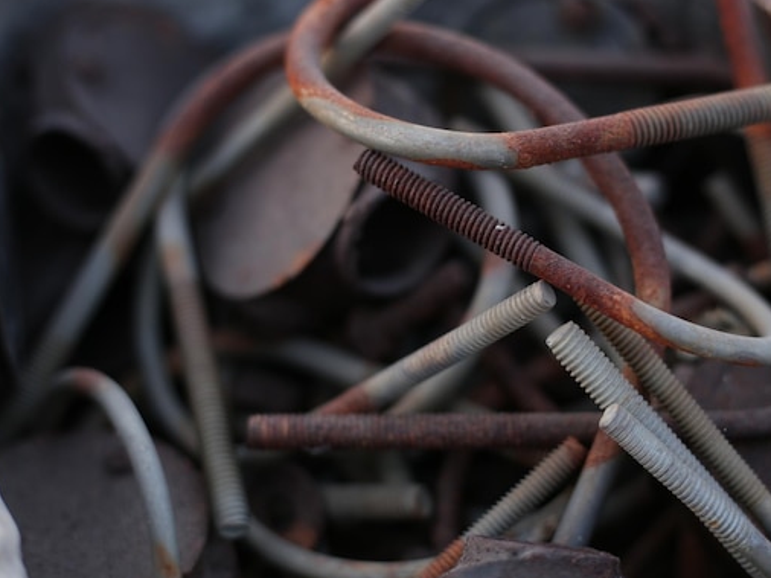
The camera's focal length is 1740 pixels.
how wide the gray threaded bolt @ (200, 369) is? Roughly is fine.
1 centimeter
Find the distance between the rusty u-bolt @ (566, 270) and the camera. Roughly is fine.
44 centimeters
Estimate the distance that separates the curved metal rod @ (529, 141) and the gray threaded bolt @ (200, 369). Roughly is fine.
14 centimeters
